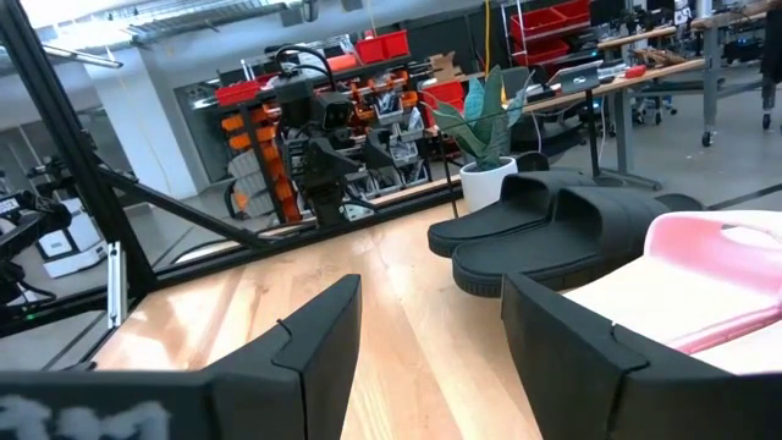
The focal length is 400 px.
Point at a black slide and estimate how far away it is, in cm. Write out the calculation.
Position in the image: (522, 209)
Opposite edges: (428, 233), (589, 178)
Size in the image = sqrt((589 - 428)^2 + (233 - 178)^2) = 170 px
Actual size ≈ 19.8 cm
Distance = focal length * actual size / size in the image = 400 * 19.8 / 170 = 46.6 cm
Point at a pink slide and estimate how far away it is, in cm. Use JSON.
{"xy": [693, 295], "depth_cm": 25.5}
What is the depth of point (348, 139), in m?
0.617
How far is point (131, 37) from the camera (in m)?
4.481
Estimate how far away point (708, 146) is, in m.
3.205
